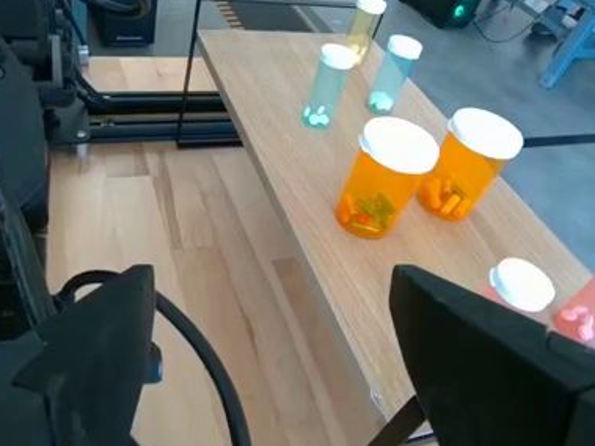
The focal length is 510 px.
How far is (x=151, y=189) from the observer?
0.518 meters

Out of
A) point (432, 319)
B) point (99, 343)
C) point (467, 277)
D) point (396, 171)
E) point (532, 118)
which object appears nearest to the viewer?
point (99, 343)

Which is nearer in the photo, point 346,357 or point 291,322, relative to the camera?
point 346,357

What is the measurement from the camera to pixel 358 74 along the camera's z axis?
50.0 centimetres

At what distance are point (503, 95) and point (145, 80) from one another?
2714mm

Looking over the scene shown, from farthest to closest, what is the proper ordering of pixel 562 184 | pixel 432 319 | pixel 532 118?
pixel 532 118
pixel 562 184
pixel 432 319

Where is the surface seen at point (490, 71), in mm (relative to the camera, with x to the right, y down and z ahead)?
(1144, -914, 3168)

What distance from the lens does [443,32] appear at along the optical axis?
3.470 metres

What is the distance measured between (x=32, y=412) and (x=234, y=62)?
0.437m

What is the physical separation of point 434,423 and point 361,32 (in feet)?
1.500

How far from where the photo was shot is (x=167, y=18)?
8.428 feet

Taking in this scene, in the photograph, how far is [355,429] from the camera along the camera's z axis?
398mm

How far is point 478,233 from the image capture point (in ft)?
1.213

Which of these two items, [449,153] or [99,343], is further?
[449,153]

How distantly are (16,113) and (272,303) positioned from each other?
12.22 inches

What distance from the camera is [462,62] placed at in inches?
124.67

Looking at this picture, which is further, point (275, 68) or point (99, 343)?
point (275, 68)

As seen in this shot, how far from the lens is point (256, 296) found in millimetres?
459

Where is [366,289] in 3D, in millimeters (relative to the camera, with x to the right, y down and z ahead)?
(39, 38, 304)

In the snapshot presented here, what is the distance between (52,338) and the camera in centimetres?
6.8

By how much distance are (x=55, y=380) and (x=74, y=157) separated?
1.686ft

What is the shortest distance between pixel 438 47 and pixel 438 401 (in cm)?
344.8

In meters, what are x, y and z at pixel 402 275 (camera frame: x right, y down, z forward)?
(0.021, 0.011, 0.110)
